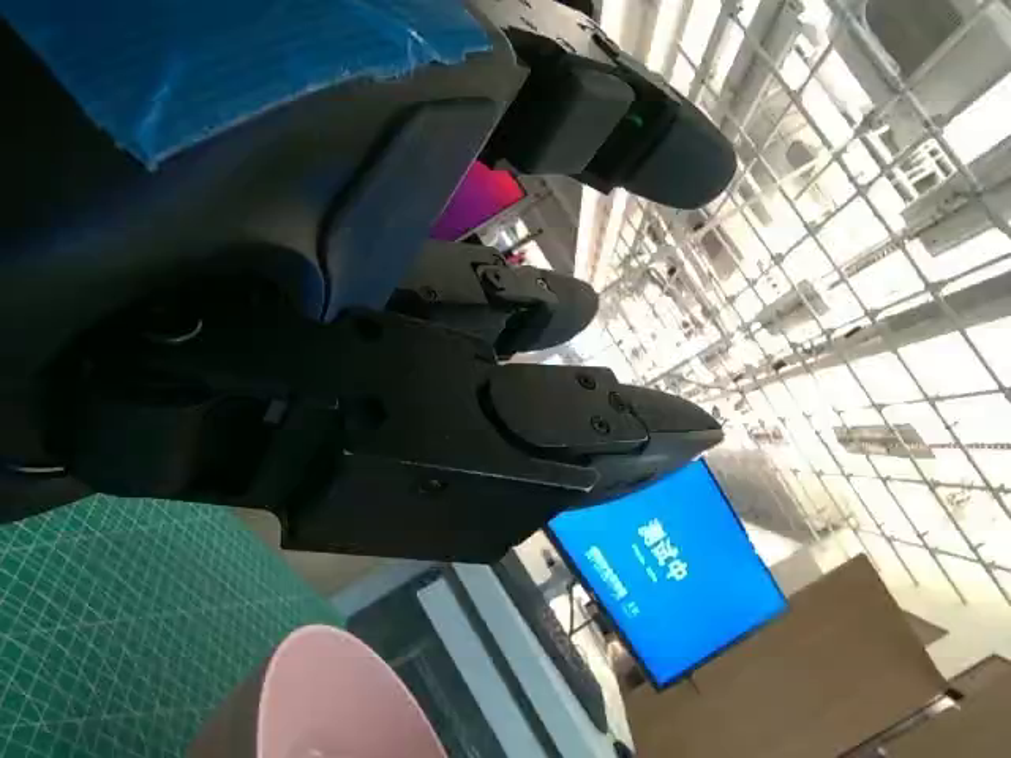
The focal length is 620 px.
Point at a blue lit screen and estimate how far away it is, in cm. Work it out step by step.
Pixel: (672, 577)
Edge pixels: (602, 607), (738, 520)
Span in the image = √((738 − 602)² + (607 − 520)²) = 161 px
True span ≈ 33.2 cm
Depth = focal length × true span ÷ span in the image = 620 × 33.2 ÷ 161 = 127.9 cm
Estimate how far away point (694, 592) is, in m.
1.240
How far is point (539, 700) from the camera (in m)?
1.063
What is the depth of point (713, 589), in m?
1.248
